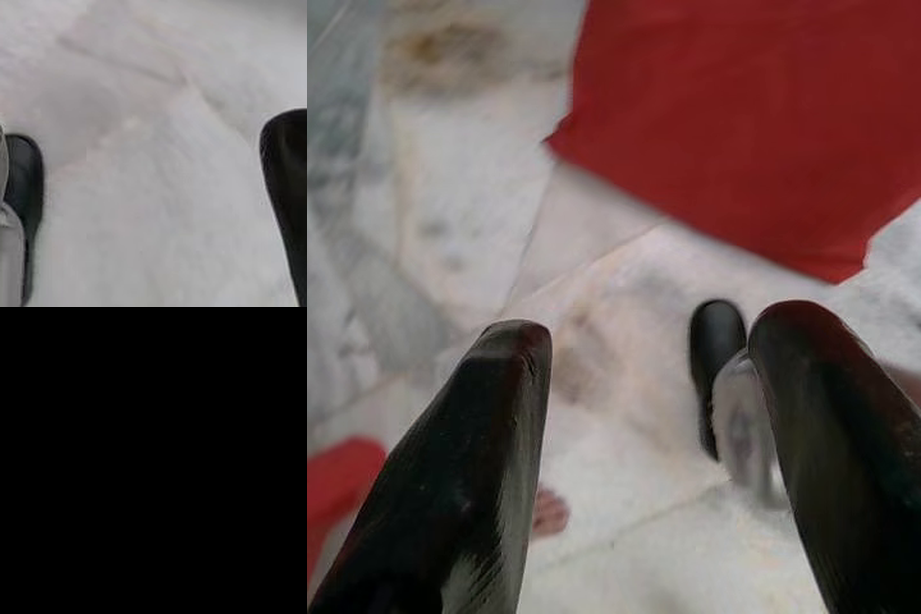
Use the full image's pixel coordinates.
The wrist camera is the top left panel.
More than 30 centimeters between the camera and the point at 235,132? Yes.
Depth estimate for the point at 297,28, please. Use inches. 25.5 inches.
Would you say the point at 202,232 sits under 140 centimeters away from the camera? Yes.
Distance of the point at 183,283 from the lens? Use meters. 0.652 meters.
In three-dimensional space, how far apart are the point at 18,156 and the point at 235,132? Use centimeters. 23.4 centimeters.
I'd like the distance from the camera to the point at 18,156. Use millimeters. 597 millimeters.
